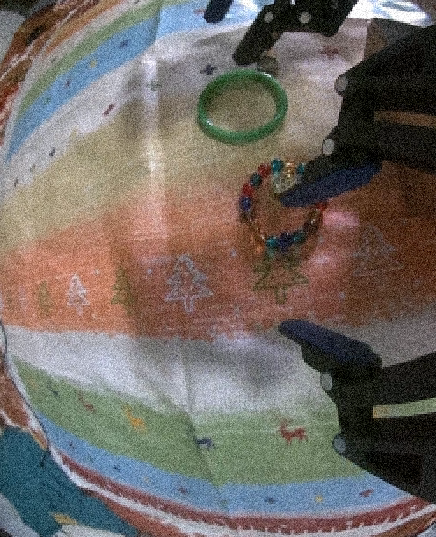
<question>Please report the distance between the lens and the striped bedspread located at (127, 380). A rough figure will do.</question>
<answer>19 centimeters</answer>
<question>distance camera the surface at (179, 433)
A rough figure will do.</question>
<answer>18 centimeters</answer>
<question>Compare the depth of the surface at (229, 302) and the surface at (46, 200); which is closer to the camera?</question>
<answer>the surface at (229, 302)</answer>
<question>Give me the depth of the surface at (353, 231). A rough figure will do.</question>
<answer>13 centimeters</answer>
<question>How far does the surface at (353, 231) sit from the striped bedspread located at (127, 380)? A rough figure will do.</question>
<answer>23 centimeters</answer>
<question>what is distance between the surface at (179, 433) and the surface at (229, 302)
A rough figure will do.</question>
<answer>14 centimeters</answer>
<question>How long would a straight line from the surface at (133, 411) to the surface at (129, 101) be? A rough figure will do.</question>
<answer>32 centimeters</answer>
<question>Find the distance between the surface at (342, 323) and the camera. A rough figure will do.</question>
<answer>13 centimeters</answer>
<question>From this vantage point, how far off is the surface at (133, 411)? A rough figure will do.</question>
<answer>20 centimeters</answer>
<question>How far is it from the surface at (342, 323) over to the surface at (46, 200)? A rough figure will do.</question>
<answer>33 centimeters</answer>
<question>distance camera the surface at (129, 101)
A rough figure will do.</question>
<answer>18 centimeters</answer>
